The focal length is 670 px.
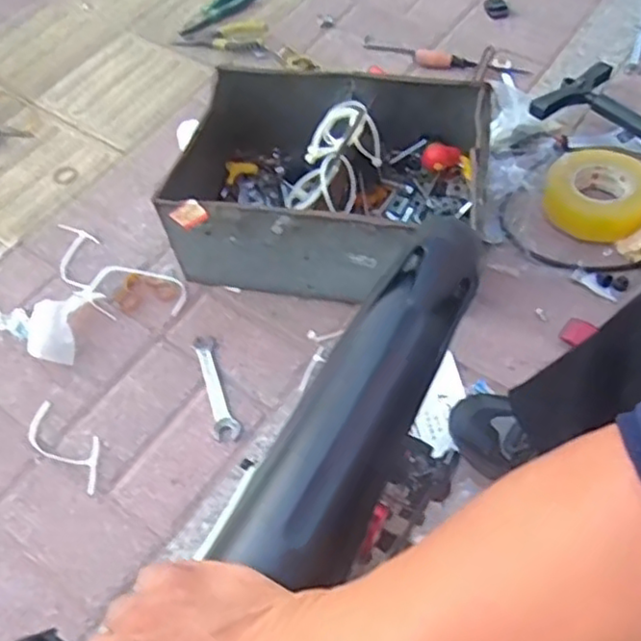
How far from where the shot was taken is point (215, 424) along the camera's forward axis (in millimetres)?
847

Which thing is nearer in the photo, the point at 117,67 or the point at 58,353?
the point at 58,353

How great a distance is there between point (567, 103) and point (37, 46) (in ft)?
3.332

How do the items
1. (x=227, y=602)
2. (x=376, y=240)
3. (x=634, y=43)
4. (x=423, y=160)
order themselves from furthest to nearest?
1. (x=634, y=43)
2. (x=423, y=160)
3. (x=376, y=240)
4. (x=227, y=602)

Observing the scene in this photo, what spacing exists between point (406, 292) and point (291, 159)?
69.1 centimetres

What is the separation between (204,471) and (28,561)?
0.220m

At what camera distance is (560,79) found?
1.143 m

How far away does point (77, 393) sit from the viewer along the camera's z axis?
88.1cm

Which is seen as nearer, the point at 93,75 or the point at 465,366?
the point at 465,366

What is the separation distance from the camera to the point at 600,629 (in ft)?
0.753

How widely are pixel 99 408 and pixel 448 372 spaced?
45.4cm

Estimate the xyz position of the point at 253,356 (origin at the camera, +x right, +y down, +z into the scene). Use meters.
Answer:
(-0.090, 0.049, 0.906)

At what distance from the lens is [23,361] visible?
910 millimetres

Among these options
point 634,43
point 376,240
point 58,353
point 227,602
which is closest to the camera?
point 227,602

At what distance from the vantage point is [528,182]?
0.982 meters

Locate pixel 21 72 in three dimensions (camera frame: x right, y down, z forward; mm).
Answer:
(-585, -485, 1316)

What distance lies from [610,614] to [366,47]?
1170 millimetres

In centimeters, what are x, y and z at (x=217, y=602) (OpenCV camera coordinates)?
(-4.5, 12.4, 29.7)

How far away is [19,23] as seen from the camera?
1365 millimetres

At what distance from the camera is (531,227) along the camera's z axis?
962 mm

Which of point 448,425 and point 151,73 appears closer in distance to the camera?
point 448,425

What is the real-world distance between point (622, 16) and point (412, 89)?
540 mm

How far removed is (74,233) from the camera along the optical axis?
3.367ft
